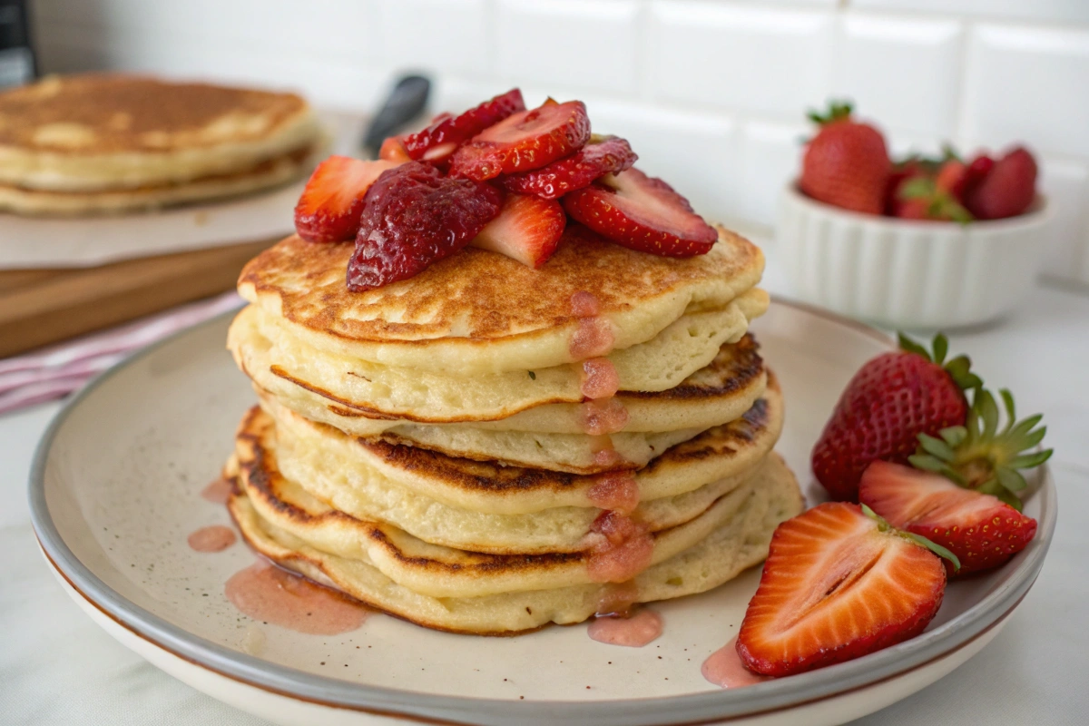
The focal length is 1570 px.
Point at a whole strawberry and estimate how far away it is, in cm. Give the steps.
Location: (889, 413)
Endpoints: (816, 475), (966, 356)
Size in pixels = sqrt((966 - 816)^2 + (475 - 356)^2) = 191 px
Physical size ≈ 4.7 cm
Depth = focal length * physical size / size in pixels = 1570 * 4.7 / 191 = 38.6 cm
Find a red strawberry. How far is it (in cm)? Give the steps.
Location: (838, 593)
Endpoints: (737, 638), (927, 551)
Size in pixels = sqrt((927 - 737)^2 + (638 - 551)^2) = 209 px
Physical size ≈ 4.3 cm
Depth = focal length * physical size / size in pixels = 1570 * 4.3 / 209 = 32.3 cm
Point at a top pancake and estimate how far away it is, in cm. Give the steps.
Location: (491, 299)
Endpoints: (243, 295), (757, 278)
Size in pixels = sqrt((757 - 243)^2 + (295 - 278)^2) = 514 px
Physical size ≈ 11.2 cm
Depth = focal length * physical size / size in pixels = 1570 * 11.2 / 514 = 34.2 cm
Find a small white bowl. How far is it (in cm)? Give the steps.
Location: (910, 263)
Endpoints: (779, 255), (1036, 270)
Size in pixels = sqrt((1036 - 779)^2 + (270 - 255)^2) = 257 px
Physical size ≈ 8.2 cm
Depth = focal length * physical size / size in pixels = 1570 * 8.2 / 257 = 50.1 cm
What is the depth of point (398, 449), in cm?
34.9
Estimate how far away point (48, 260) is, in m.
0.544
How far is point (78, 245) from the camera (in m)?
0.561
